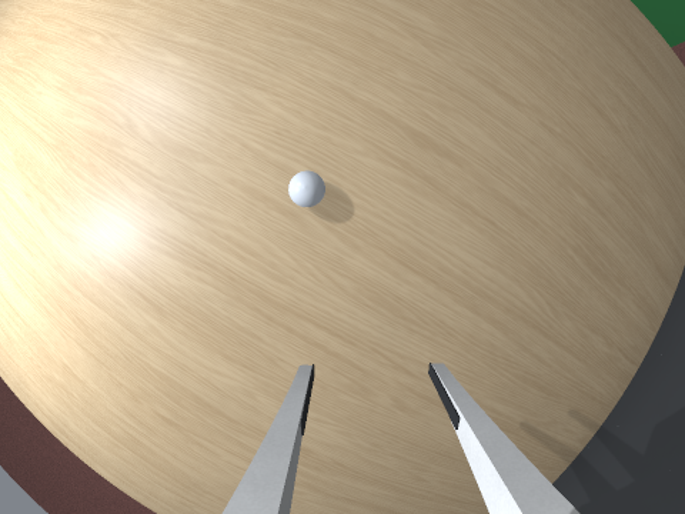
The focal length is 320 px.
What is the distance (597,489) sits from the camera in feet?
0.681

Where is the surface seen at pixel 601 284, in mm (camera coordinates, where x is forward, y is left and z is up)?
(237, -254, -27)

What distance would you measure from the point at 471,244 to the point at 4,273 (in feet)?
1.755

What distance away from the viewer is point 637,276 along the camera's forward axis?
236mm

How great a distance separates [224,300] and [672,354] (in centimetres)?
48.2

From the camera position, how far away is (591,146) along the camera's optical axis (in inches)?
8.67

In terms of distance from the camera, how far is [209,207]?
0.230m

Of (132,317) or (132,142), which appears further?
(132,317)

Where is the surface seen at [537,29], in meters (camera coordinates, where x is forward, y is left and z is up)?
(0.206, -0.185, 0.217)

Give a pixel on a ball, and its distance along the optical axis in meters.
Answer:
(307,189), 0.203 meters

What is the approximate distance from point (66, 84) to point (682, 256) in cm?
75.0

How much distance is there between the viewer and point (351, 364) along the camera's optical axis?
9.69 inches

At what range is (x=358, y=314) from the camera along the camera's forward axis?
0.241 meters

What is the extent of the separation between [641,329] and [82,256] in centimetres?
60.6

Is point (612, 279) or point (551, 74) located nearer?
point (551, 74)

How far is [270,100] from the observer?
0.220 metres

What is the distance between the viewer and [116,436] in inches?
10.36
